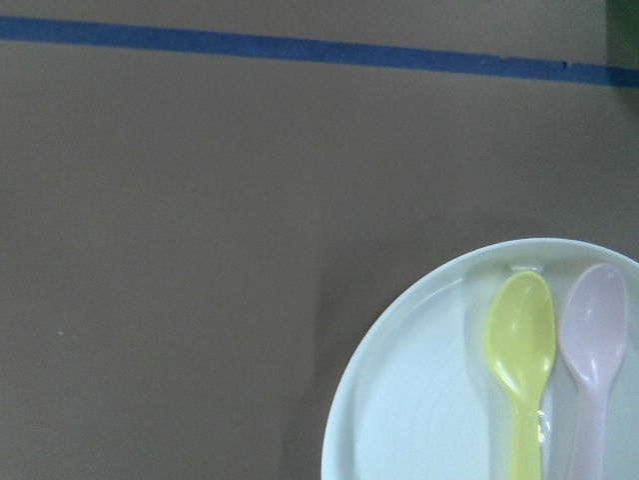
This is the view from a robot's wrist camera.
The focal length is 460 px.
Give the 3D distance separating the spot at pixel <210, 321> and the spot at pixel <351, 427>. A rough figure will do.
0.07 metres
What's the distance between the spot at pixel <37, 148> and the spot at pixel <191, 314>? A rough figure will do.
0.09 metres
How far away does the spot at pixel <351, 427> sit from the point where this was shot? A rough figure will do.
0.20 metres
